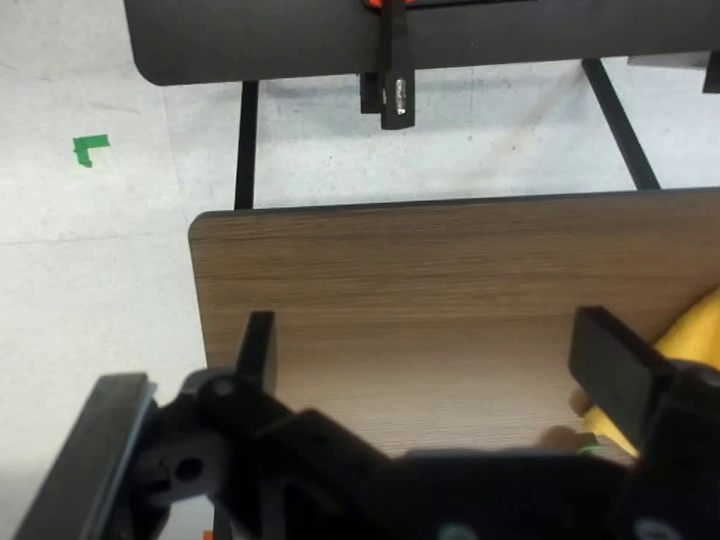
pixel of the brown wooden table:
column 416, row 259
